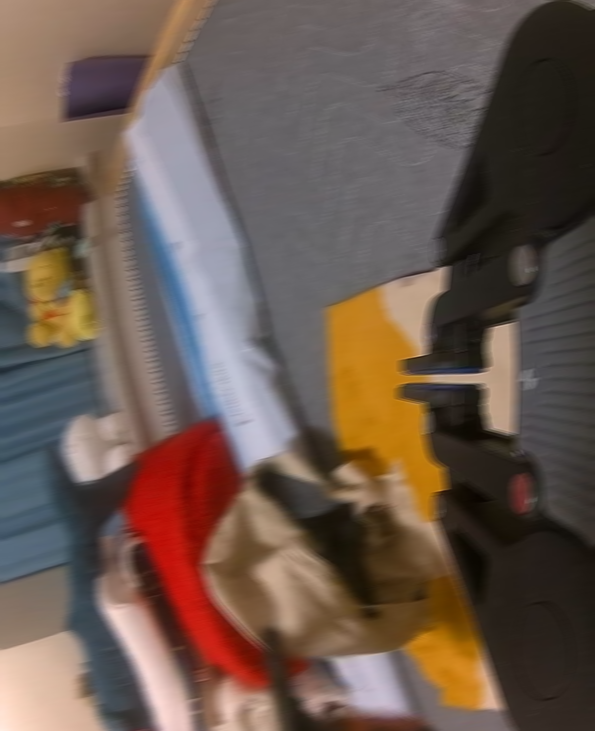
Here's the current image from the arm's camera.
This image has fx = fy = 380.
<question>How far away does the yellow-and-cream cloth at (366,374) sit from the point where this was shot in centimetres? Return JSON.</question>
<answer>{"value_cm": 41.6}</answer>
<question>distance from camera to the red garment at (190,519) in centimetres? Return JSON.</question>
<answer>{"value_cm": 63.5}</answer>
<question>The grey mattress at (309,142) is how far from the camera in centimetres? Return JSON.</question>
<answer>{"value_cm": 40.1}</answer>
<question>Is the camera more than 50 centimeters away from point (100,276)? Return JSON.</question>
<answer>{"value": true}</answer>
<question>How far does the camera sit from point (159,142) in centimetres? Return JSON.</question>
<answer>{"value_cm": 63.9}</answer>
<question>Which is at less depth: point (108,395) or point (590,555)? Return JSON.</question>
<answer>{"value": "point (590,555)"}</answer>
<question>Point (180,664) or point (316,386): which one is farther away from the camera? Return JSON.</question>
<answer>{"value": "point (180,664)"}</answer>
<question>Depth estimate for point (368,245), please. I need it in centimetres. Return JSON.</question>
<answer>{"value_cm": 37.9}</answer>
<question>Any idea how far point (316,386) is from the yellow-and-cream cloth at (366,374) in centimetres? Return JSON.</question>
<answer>{"value_cm": 11.0}</answer>
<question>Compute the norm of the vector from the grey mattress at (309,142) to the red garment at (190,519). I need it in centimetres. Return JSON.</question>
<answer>{"value_cm": 62.0}</answer>
